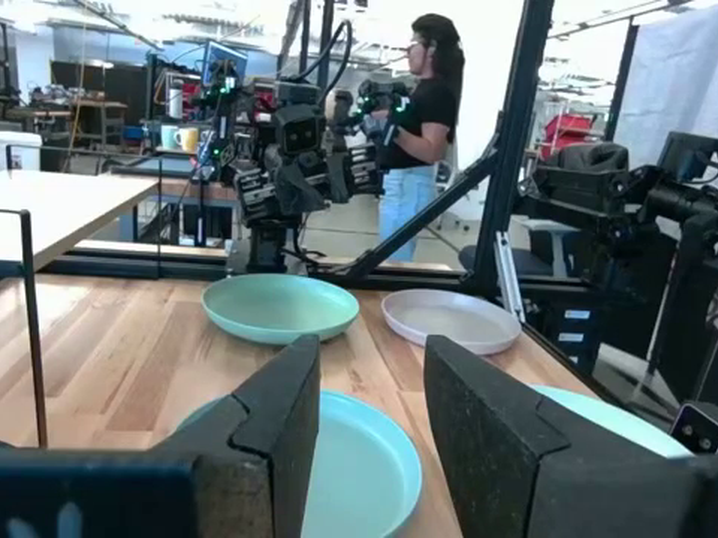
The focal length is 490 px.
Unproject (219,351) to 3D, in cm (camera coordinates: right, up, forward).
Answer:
(-15.5, -9.2, 53.0)

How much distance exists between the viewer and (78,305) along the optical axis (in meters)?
0.603

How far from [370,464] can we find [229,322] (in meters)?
0.244

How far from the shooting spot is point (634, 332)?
2.427m

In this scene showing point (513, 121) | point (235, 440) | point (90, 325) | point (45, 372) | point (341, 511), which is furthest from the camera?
point (513, 121)

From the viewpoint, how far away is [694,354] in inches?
81.59

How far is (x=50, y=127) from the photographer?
395.2 cm

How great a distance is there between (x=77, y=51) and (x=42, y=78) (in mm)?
364

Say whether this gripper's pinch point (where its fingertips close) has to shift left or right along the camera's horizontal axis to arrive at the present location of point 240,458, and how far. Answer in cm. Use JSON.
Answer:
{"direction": "left", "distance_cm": 1.9}

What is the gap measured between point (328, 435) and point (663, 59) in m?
2.434

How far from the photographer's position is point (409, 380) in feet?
1.713

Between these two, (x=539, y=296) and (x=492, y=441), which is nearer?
(x=492, y=441)

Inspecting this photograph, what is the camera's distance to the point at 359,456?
387mm

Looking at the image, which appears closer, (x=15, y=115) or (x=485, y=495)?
(x=485, y=495)

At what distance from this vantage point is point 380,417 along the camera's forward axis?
0.412m

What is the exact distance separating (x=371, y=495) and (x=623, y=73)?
2.701 m

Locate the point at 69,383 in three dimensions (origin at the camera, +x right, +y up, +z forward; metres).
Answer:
(-0.270, -0.107, 0.435)

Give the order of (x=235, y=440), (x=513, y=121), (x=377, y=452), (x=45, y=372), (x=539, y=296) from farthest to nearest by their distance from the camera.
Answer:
(x=539, y=296) > (x=513, y=121) > (x=45, y=372) > (x=377, y=452) > (x=235, y=440)

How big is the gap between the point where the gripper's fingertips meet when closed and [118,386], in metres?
0.412

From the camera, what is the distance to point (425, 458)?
40.0cm

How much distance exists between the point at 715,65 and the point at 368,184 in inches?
74.35

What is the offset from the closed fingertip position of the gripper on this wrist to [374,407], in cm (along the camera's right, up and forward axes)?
(0.9, -10.0, 31.2)

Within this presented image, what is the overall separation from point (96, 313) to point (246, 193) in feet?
0.786

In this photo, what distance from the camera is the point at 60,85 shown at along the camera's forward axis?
12.736 feet

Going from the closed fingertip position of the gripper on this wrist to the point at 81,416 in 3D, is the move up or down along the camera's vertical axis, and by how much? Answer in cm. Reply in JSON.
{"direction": "down", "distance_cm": 10.4}

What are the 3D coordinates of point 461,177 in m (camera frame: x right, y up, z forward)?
(0.162, 0.146, 0.779)

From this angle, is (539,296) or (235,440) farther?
(539,296)
